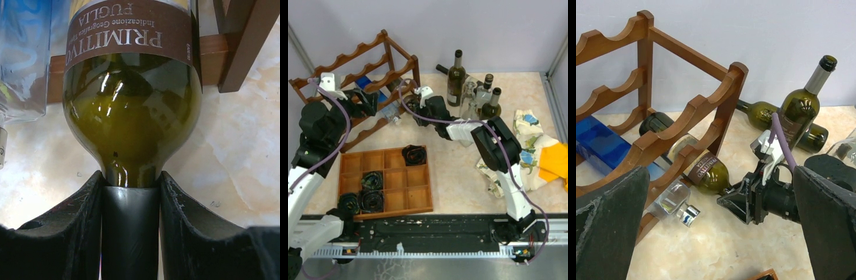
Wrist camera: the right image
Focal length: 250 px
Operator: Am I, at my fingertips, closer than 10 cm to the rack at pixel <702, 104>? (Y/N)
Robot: N.
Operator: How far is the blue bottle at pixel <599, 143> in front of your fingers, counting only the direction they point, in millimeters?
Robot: 221 mm.
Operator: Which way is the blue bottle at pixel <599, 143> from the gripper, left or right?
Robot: Left.
